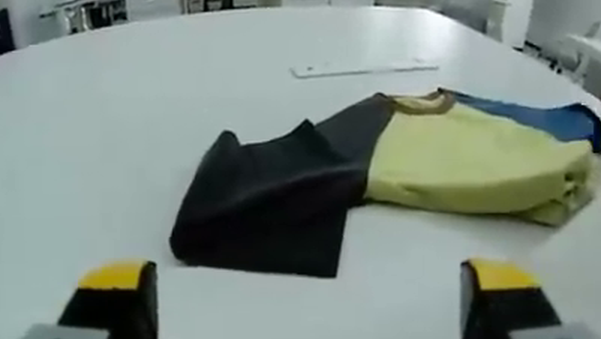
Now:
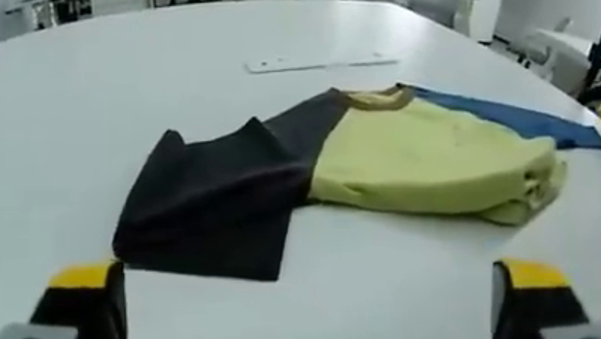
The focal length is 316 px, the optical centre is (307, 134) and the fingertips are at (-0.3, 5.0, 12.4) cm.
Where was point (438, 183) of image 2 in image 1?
[486, 184]
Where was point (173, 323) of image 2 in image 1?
[230, 319]
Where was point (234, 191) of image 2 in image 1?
[291, 190]
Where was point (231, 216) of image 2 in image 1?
[290, 215]
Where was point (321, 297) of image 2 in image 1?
[378, 293]
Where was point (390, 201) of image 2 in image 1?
[443, 202]
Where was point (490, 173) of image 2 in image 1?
[534, 174]
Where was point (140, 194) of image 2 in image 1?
[197, 192]
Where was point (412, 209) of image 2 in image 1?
[464, 209]
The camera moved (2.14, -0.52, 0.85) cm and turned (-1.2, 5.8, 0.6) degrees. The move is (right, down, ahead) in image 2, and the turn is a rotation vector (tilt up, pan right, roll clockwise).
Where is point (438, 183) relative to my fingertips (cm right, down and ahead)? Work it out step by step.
Same point in image 1: (486, 184)
Lens distortion: too large to triangulate
Depth ~ 26.0 cm
Right of the camera ~ 11.6 cm
Down from the camera ~ 4.3 cm
Offset = (right, down, depth) - fingertips = (11.6, 4.3, 26.0) - (-0.3, 5.0, 12.4) = (11.9, -0.7, 13.6) cm
Between the fingers? no
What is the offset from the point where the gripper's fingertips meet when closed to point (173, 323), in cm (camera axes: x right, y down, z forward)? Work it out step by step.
Same point in image 1: (230, 319)
Lens distortion: too large to triangulate
Depth ~ 16.7 cm
Right of the camera ~ -8.8 cm
Down from the camera ~ 12.4 cm
Offset = (right, down, depth) - fingertips = (-8.8, 12.4, 16.7) - (-0.3, 5.0, 12.4) = (-8.5, 7.4, 4.3) cm
Between the fingers? no
